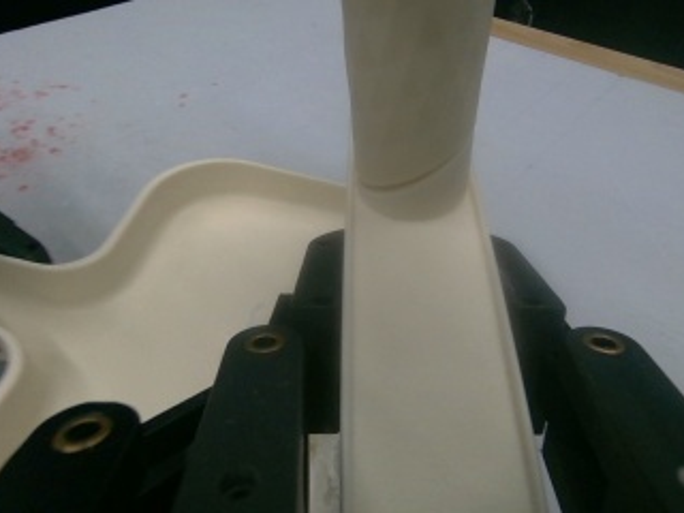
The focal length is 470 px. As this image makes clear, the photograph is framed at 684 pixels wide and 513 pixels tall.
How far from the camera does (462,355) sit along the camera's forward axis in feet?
0.241

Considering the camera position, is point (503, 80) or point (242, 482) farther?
point (503, 80)

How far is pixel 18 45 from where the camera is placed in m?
0.358

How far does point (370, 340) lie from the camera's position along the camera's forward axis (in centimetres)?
7.7

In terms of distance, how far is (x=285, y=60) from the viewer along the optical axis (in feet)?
1.109

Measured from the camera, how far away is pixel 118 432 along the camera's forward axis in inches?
2.35

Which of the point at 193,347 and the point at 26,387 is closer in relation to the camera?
the point at 26,387

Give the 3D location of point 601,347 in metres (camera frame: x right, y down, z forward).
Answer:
(0.040, 0.014, 0.069)

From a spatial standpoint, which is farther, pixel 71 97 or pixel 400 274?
pixel 71 97

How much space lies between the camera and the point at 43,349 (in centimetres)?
14.8

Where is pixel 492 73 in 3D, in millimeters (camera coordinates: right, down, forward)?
(108, -130, 324)

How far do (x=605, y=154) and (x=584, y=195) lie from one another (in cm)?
4.5

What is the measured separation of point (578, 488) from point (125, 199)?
22.2cm

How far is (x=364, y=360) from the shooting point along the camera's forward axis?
0.243ft

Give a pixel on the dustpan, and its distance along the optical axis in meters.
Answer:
(206, 281), 0.180 meters

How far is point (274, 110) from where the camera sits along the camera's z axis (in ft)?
0.940

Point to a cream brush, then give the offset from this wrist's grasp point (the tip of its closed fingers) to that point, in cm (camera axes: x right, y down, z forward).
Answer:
(420, 353), offset (-0.3, 0.9, -3.7)

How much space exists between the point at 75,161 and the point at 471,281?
0.782 feet

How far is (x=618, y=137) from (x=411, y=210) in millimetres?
233
